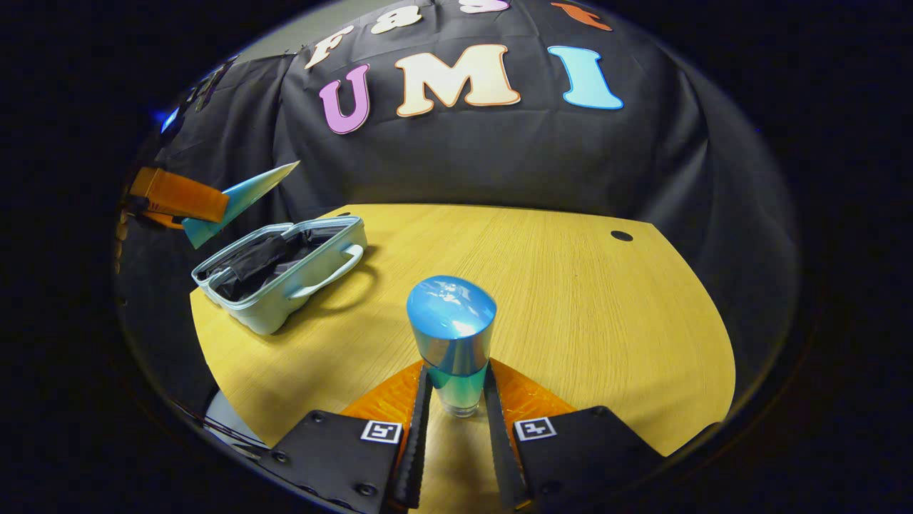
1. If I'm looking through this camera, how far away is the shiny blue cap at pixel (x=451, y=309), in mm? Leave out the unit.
87
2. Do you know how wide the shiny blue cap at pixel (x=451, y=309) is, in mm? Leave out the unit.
33
